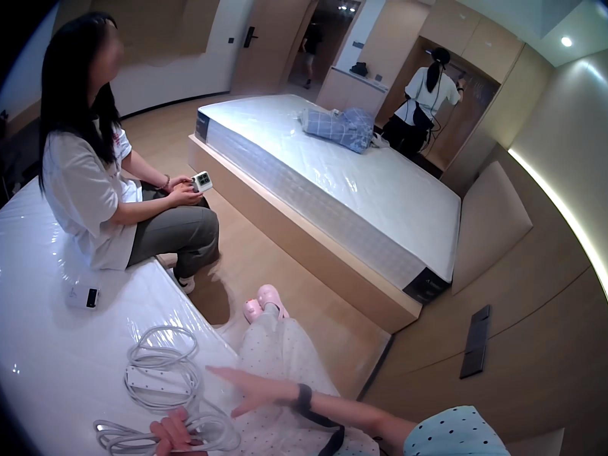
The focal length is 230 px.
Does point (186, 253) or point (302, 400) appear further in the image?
point (186, 253)

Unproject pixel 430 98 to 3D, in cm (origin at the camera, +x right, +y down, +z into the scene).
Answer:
(104.5, -113.4, 155.6)

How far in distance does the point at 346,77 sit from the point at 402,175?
157.8 cm

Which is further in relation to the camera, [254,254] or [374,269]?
[254,254]

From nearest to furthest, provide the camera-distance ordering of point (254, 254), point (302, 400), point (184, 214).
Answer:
1. point (302, 400)
2. point (184, 214)
3. point (254, 254)

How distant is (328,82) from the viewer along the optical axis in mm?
2379

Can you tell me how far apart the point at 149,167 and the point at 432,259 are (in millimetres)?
1321

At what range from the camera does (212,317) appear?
103.6 cm

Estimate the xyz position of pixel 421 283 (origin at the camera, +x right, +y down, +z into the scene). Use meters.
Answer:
(0.576, 0.271, 1.022)

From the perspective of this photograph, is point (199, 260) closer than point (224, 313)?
Yes

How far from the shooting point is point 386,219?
3.602 ft

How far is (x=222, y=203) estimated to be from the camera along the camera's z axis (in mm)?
1579

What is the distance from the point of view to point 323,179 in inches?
46.33

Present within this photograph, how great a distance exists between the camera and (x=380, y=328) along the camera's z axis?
1.222 meters

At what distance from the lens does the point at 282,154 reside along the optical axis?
125.0 cm

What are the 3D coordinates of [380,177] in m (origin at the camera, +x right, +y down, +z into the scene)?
(0.467, -0.316, 1.357)

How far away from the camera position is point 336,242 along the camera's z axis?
120.0 centimetres

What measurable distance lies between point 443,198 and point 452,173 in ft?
2.011

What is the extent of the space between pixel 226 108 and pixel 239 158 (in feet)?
1.582

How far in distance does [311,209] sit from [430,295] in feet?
2.522

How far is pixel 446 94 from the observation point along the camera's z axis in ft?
5.140

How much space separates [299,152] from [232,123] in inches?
21.25

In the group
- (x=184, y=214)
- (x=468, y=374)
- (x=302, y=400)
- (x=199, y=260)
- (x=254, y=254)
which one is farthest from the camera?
(x=254, y=254)
